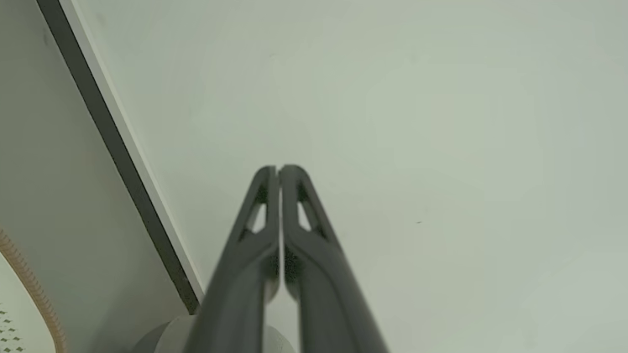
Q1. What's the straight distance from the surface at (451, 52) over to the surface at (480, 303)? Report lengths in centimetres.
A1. 61.8 centimetres.

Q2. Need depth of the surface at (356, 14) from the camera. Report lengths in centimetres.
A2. 64.8 centimetres.

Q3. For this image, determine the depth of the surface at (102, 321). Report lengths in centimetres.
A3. 72.9 centimetres.

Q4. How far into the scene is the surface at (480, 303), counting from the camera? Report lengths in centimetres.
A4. 101.0 centimetres.

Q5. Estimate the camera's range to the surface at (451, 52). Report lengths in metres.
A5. 0.683 metres.

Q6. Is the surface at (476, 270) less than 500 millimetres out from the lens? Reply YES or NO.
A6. NO.

